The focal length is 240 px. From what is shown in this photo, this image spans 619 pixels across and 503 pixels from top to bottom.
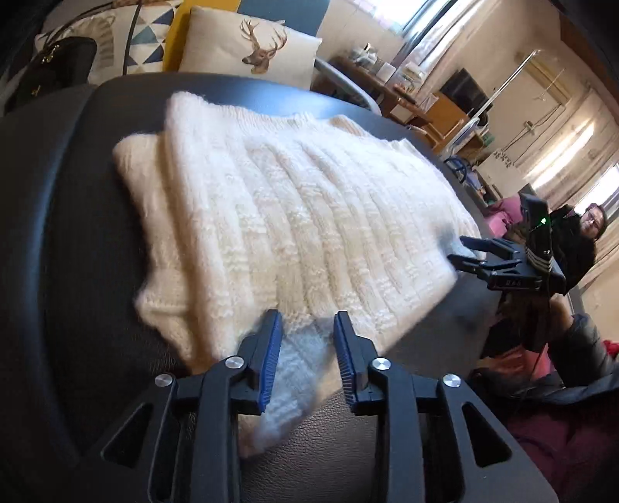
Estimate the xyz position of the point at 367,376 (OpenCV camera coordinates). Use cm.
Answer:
(2.2, 4.1, 7.5)

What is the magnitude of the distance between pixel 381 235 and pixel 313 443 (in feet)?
0.534

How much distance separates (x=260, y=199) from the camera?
0.475 feet

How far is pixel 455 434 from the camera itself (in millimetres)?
43

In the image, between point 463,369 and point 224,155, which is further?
point 463,369

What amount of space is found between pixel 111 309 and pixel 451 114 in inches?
97.10

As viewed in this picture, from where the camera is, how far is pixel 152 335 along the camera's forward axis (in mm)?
109

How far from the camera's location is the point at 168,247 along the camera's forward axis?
11.6cm

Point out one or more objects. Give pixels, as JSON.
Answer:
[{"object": "black handbag", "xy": [50, 66]}, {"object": "deer-print cushion", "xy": [263, 50]}, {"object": "person", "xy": [576, 247]}, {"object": "white cable-knit sweater", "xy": [294, 216]}, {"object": "patterned cushion", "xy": [147, 42]}, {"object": "dark round table", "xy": [57, 239]}]

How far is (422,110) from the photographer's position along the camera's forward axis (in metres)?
1.068

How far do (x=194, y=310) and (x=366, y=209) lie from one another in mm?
146

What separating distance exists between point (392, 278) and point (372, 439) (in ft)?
0.410

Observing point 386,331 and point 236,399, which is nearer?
point 236,399

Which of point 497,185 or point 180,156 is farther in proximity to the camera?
point 497,185

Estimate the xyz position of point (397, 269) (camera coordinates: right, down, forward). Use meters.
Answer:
(0.075, 0.007, 0.184)

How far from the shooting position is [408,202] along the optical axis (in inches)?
9.21

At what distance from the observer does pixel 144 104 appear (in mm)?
199

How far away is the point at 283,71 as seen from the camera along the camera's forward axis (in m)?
0.638
